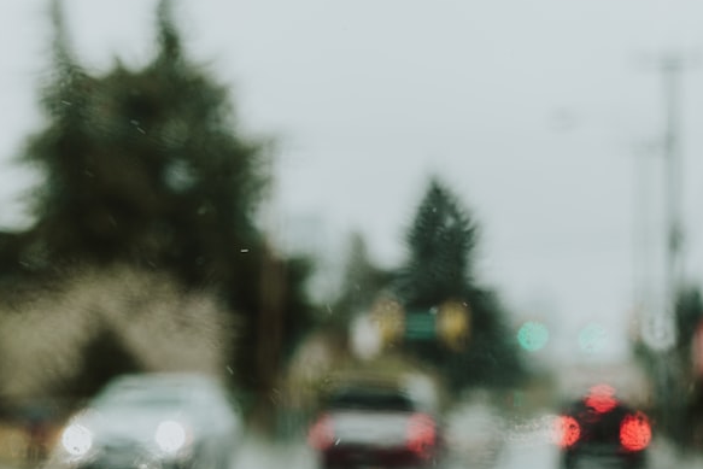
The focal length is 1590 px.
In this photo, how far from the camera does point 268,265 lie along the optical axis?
46.9 metres

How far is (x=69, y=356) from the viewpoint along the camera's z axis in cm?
4145

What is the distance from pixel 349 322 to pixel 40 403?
23324mm

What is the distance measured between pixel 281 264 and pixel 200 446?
2771cm

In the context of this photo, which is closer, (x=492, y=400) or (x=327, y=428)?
(x=327, y=428)

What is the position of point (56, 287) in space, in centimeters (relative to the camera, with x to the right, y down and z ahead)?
(-822, 147, 4506)

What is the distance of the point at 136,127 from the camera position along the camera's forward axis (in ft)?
154

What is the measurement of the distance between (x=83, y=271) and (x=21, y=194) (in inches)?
221

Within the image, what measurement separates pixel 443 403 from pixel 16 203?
1792 cm

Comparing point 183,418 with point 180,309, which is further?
point 180,309

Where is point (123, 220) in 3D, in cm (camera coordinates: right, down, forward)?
(-694, -45, 4916)

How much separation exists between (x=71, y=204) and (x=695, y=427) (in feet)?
69.2

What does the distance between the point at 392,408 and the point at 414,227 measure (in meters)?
10.0

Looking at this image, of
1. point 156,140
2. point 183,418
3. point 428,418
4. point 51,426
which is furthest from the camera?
point 156,140

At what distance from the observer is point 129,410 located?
24560 mm

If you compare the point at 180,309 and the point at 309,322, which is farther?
the point at 309,322

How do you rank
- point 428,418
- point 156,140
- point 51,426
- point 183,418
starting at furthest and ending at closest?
point 156,140 > point 51,426 > point 428,418 > point 183,418

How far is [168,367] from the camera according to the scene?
44.2m

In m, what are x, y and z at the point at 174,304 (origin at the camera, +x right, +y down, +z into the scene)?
(-5.05, 1.99, 45.93)

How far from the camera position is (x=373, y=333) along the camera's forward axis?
47.9 meters

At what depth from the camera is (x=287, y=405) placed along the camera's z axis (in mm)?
53472

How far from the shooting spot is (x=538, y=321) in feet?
144

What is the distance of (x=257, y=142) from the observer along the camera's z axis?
52444 millimetres
